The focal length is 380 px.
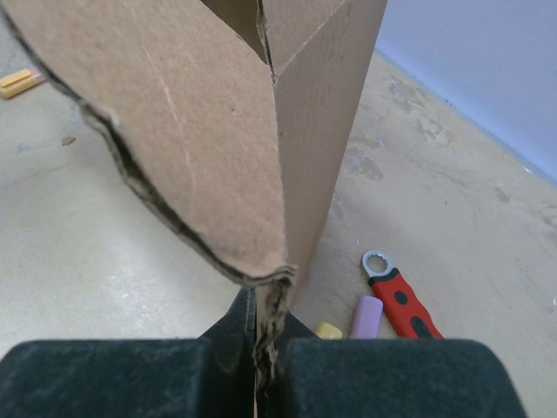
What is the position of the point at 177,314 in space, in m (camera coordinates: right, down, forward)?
(-0.093, 0.097, 0.341)

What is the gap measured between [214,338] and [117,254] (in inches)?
12.55

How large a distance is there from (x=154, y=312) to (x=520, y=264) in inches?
15.16

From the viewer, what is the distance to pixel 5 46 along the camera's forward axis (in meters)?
0.532

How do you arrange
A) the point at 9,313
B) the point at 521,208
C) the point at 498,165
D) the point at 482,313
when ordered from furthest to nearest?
1. the point at 498,165
2. the point at 521,208
3. the point at 482,313
4. the point at 9,313

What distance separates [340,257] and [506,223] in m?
0.209

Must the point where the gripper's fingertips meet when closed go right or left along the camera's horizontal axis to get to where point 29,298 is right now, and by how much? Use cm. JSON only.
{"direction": "left", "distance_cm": 22.2}

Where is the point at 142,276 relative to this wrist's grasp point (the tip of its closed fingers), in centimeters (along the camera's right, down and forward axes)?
(-12.5, 3.7, 21.1)

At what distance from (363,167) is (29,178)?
0.388 metres

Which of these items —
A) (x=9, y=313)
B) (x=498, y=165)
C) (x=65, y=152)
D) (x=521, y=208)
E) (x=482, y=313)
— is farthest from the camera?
(x=498, y=165)

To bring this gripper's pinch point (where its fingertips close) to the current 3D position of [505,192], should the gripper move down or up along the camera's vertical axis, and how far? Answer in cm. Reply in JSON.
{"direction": "up", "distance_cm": 4.8}

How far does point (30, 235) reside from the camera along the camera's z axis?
37.0 centimetres

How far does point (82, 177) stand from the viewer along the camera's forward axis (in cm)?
41.7

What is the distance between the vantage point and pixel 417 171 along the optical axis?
0.477 m

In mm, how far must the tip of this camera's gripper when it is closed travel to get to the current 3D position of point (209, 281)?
228

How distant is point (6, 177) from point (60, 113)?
0.109 m

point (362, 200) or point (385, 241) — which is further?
point (362, 200)

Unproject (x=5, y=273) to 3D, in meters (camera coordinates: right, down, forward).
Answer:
(-0.259, 0.061, 0.344)

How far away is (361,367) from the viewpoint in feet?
0.109

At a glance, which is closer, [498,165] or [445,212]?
[445,212]

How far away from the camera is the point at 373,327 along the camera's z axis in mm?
343

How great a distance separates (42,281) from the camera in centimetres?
34.4

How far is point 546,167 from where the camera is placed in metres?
0.514

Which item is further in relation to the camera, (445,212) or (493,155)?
(493,155)

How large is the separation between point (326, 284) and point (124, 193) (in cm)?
23.8

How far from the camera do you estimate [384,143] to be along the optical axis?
0.500 m

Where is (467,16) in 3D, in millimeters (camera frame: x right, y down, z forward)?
(256, -260, 520)
